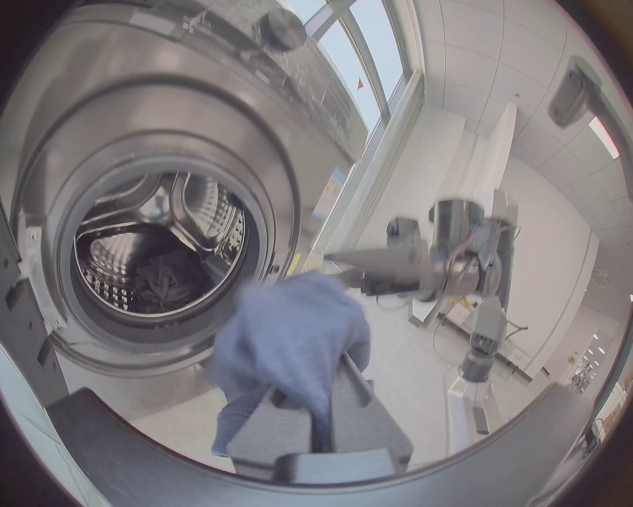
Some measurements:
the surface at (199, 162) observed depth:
0.15 metres
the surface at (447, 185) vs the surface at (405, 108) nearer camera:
The surface at (405, 108)
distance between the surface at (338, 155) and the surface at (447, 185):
2.56 metres
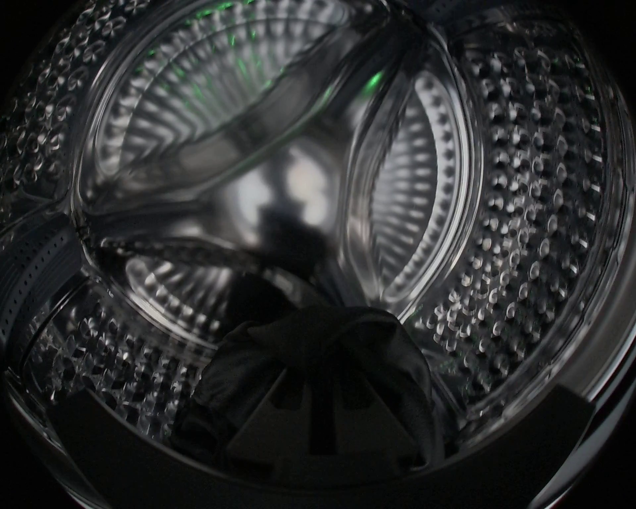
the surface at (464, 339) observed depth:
0.17 metres
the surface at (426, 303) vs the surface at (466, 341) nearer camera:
The surface at (466, 341)
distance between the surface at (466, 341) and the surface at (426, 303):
0.08 metres
